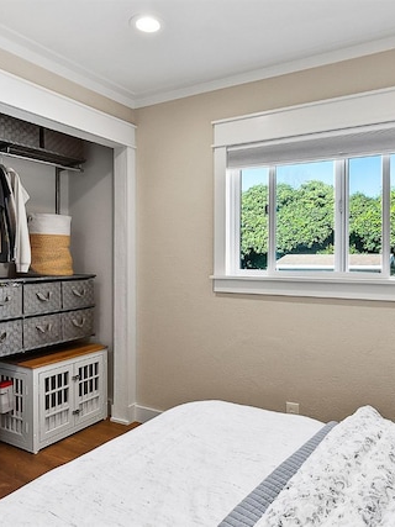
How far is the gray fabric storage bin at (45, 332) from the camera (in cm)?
309.8
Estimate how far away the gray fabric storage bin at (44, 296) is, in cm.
310.8
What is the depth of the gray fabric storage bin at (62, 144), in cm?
354.6
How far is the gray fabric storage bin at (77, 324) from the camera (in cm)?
339.8
